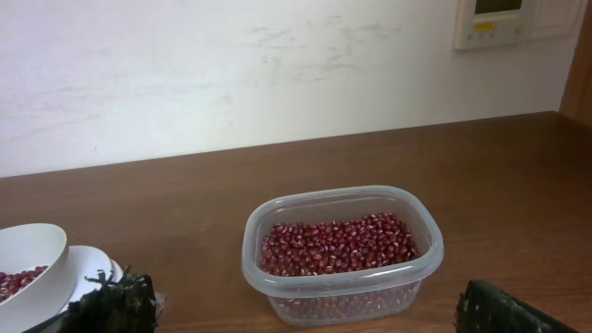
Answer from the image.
**Question:** how far to the white bowl at (33, 244) from the fingertips
(Unit: mm) Roughly is fine. Write numbers in words.
**Answer:** three hundred thirty-one millimetres

